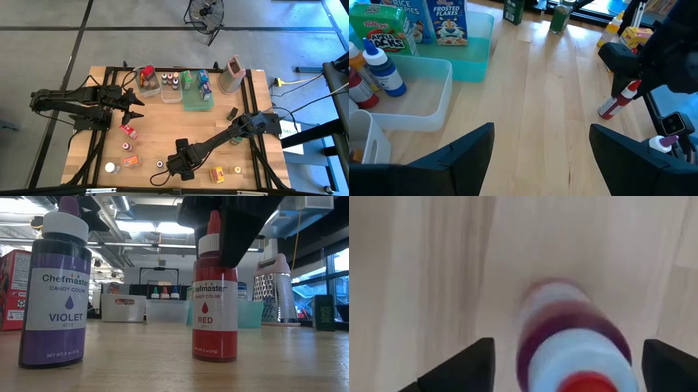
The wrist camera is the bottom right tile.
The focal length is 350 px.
Say whether the red bottle located at <576, 371> is less than 1 cm from the pincer tips. Yes or no? -> no
